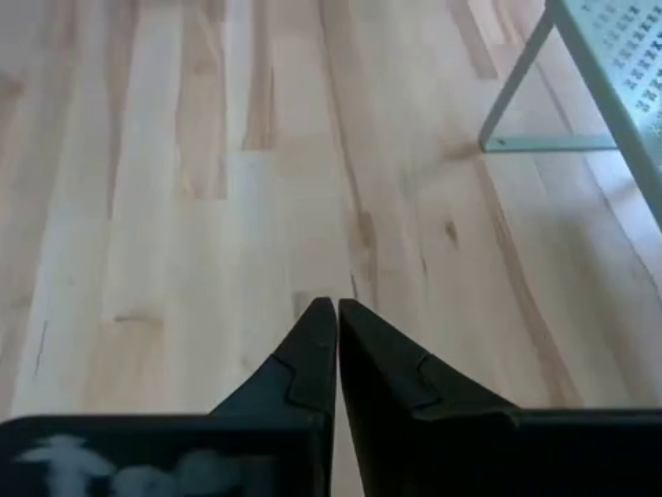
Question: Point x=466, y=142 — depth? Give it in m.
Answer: 0.400 meters

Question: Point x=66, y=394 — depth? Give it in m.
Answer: 0.267 meters

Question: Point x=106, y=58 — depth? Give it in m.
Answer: 0.399 meters

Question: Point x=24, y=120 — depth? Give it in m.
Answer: 0.356 meters

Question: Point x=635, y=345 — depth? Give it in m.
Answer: 0.330 meters

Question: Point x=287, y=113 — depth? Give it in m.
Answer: 0.391 meters

